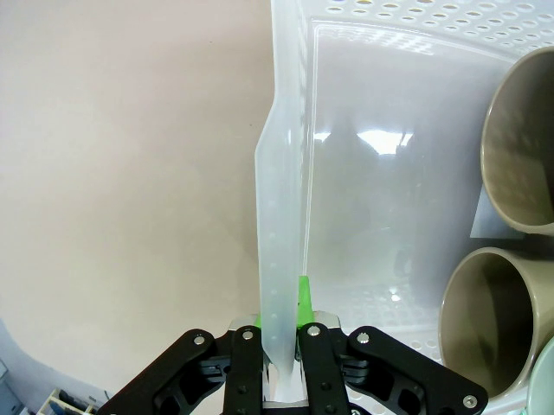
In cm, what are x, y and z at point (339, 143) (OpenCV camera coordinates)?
(3.5, -3.8, 17.0)

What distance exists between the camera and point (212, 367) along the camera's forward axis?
0.313ft

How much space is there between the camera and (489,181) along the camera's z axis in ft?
0.495

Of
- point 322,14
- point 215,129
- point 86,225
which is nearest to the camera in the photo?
point 322,14

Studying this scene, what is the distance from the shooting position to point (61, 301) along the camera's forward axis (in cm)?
25.7

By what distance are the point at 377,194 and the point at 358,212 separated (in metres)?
0.016

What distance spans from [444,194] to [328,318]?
11.4cm

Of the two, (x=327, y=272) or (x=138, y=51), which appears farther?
(x=327, y=272)

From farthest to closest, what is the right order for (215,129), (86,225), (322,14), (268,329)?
(86,225)
(215,129)
(322,14)
(268,329)

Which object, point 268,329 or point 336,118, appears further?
point 336,118

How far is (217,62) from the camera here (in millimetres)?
161

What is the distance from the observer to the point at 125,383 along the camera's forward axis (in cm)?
29.6

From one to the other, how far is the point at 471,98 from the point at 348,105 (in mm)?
77

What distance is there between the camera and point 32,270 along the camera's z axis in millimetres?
249

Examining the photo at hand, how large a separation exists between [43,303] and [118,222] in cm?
17.7

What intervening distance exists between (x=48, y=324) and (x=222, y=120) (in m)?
0.317

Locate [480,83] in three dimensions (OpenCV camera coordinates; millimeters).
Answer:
(121, -76, 147)

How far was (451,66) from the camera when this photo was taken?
0.476ft

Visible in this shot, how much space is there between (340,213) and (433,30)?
0.398ft

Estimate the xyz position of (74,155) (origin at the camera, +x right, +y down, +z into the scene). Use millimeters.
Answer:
(-148, -41, 193)

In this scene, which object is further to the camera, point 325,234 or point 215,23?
point 325,234

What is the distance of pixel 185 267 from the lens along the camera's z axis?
0.216 meters

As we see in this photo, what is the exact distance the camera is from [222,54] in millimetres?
158
